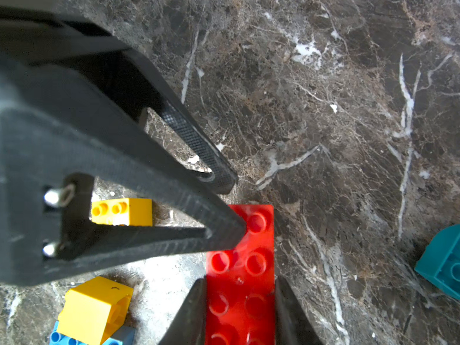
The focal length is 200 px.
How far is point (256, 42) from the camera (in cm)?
21.0
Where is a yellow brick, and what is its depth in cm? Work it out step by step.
Pixel: (92, 316)
Edge pixels: (65, 300), (124, 321)
Apparent size = sqrt((124 - 65)^2 + (321 - 300)^2) = 63 px
Actual size ≈ 5.1 cm
Depth = focal length * actual size / apparent size = 200 * 5.1 / 63 = 16.2 cm
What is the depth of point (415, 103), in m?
0.192
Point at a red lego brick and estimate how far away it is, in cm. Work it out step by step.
Pixel: (240, 269)
Edge pixels: (206, 275), (274, 275)
Apparent size = 274 - 206 = 68 px
Actual size ≈ 3.0 cm
Depth = focal length * actual size / apparent size = 200 * 3.0 / 68 = 8.8 cm
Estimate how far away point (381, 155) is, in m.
0.189
